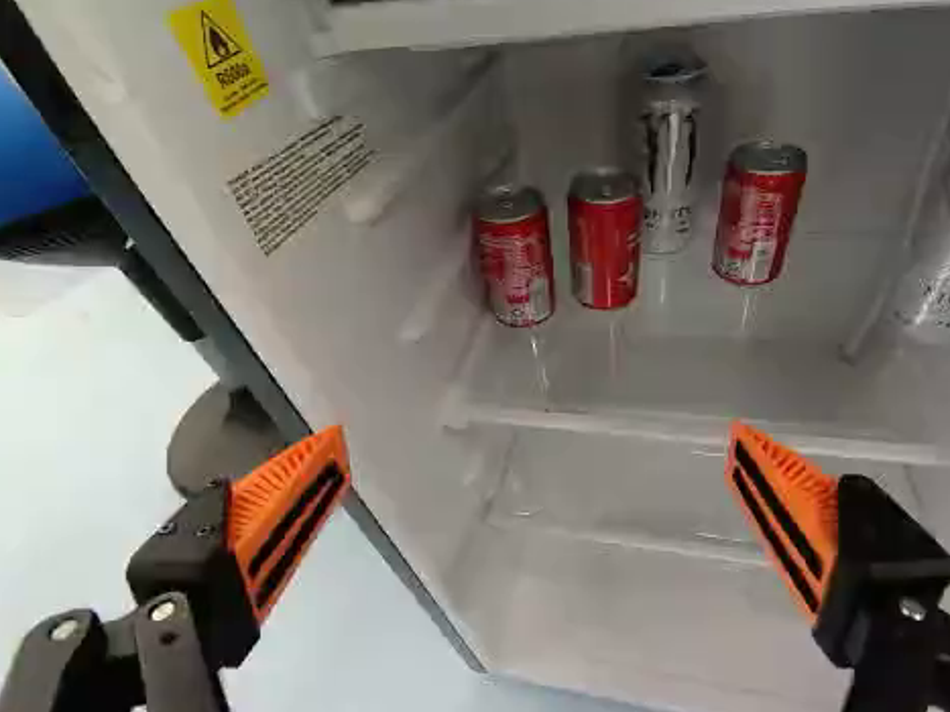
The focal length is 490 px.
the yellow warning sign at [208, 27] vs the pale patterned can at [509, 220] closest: The yellow warning sign
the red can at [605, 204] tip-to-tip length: 11.1 centimetres
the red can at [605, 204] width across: 5.3 centimetres
